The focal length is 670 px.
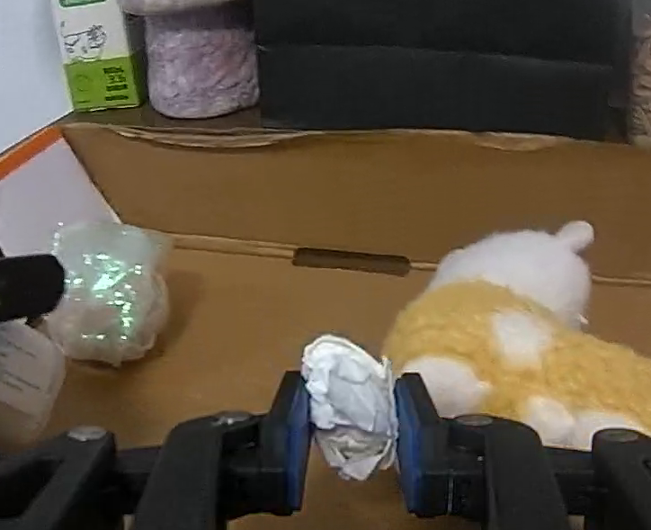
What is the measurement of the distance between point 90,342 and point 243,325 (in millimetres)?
70

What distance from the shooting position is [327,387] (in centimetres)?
12.8

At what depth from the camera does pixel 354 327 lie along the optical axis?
284mm

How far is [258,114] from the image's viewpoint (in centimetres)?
52.7

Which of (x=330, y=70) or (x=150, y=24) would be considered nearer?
(x=330, y=70)

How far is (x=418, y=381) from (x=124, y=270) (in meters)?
0.160

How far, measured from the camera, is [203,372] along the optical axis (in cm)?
26.7

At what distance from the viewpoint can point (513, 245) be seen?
0.774 feet

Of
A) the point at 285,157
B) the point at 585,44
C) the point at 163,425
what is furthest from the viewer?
the point at 585,44

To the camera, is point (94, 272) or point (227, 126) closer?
point (94, 272)

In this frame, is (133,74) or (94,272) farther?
(133,74)

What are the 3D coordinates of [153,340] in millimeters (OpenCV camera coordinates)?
(-71, 31, 268)

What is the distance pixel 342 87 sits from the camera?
18.06 inches

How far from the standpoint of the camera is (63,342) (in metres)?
0.255

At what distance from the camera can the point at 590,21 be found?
366mm

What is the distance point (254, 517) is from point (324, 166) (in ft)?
0.529

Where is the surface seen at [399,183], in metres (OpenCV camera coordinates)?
(0.033, -0.036, 0.295)

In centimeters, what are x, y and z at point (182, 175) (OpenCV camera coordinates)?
(-7.3, -4.5, 33.2)

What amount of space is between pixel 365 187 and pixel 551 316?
13.0 cm

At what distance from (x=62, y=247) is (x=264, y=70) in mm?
268

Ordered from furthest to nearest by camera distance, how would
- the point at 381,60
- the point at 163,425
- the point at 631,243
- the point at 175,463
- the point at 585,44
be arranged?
the point at 381,60
the point at 585,44
the point at 631,243
the point at 163,425
the point at 175,463

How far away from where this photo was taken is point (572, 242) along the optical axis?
9.46 inches

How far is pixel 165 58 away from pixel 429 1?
0.224 meters
